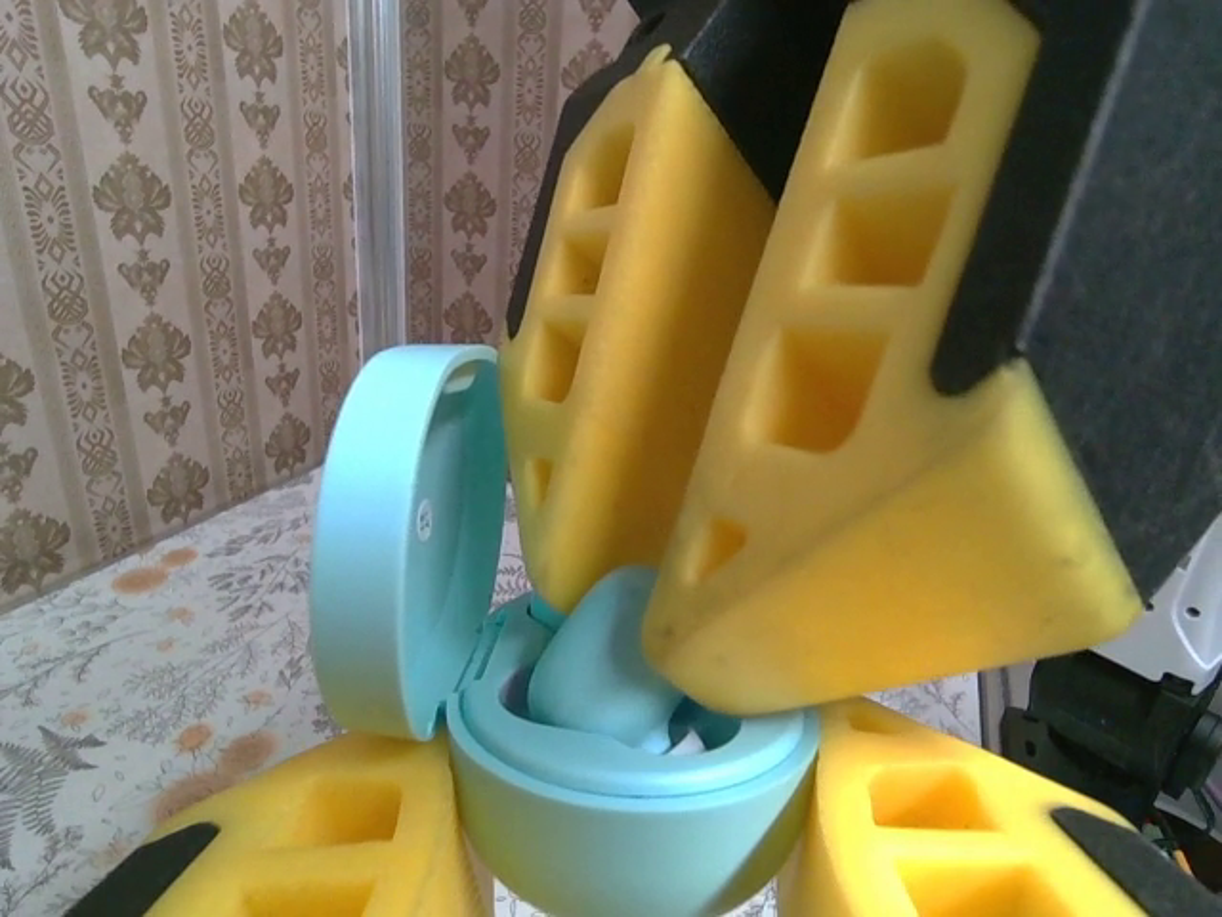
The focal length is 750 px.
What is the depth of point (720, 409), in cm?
6.5
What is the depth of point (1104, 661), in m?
0.40
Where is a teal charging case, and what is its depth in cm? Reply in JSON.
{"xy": [596, 826], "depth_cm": 6.6}
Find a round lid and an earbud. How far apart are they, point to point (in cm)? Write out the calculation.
Round lid: at (409, 520), depth ≈ 6.8 cm
Earbud: at (596, 682), depth ≈ 7.4 cm
Difference across the image ≈ 2.4 cm
Depth difference = 7.4 - 6.8 = 0.6 cm
Distance = √(difference across the image² + depth difference²) = √(2.4² + 0.6²) = 2.5 cm
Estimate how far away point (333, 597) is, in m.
0.07
